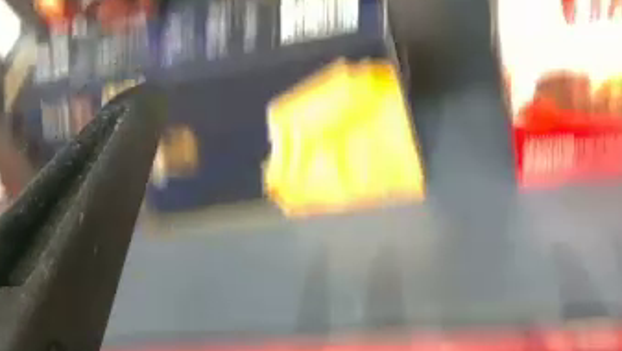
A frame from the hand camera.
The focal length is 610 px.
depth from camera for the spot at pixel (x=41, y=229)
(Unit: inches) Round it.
3 in
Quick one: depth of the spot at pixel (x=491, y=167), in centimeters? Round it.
27 cm
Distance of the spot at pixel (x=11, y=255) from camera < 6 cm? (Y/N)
N
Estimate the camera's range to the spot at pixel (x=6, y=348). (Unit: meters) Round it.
0.07 m
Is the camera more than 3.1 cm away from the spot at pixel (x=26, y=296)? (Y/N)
Y
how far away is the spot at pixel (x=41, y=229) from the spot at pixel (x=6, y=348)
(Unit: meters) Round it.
0.02 m
